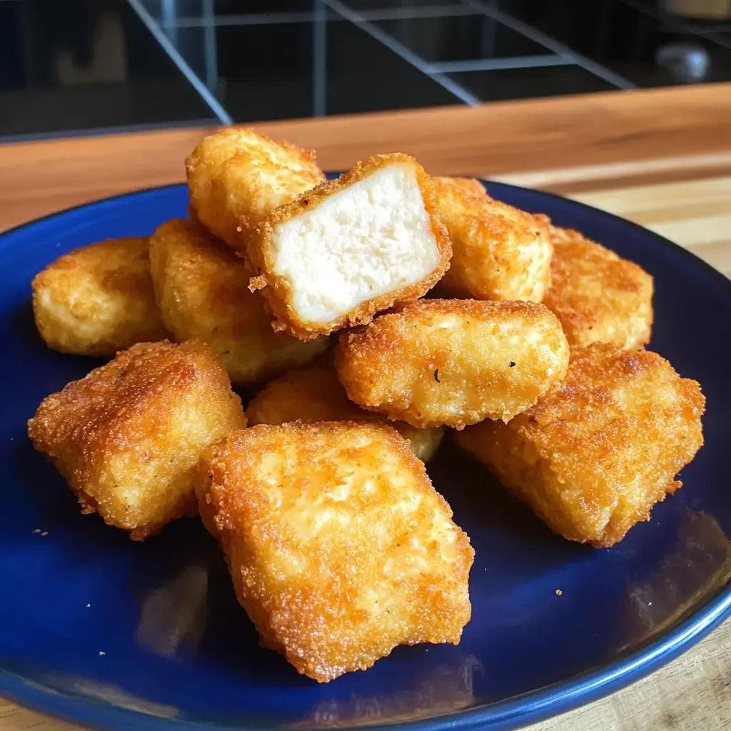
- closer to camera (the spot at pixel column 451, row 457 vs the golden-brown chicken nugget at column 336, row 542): The golden-brown chicken nugget at column 336, row 542.
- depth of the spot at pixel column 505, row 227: 32.2cm.
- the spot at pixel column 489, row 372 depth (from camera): 29.2cm.
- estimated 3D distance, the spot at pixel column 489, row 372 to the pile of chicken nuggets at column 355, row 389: 2.9cm.
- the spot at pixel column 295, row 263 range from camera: 29.4cm.
